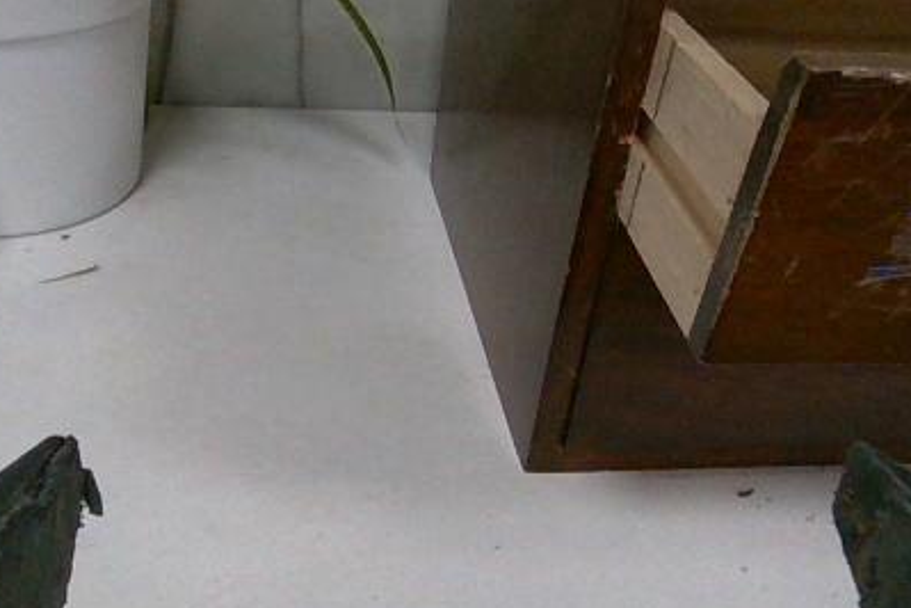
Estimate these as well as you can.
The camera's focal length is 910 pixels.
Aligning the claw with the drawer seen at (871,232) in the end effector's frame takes 10.4 centimeters right and 2.2 centimeters down.
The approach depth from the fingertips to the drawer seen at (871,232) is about 10.7 centimeters.
